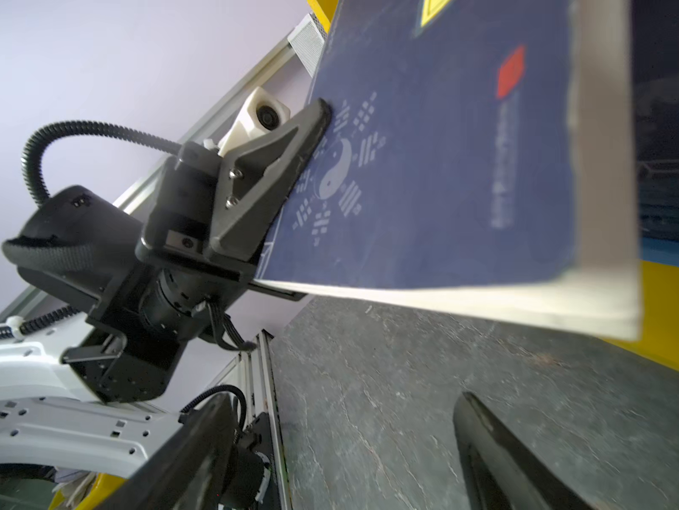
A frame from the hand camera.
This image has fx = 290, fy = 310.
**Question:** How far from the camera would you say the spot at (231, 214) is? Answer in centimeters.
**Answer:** 14.1

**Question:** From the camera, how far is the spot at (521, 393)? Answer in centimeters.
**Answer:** 29.5

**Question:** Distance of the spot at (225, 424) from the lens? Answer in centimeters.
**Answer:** 10.1

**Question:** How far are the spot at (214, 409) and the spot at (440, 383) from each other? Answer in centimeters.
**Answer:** 32.4

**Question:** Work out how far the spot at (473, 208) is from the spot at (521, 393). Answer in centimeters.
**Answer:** 32.4

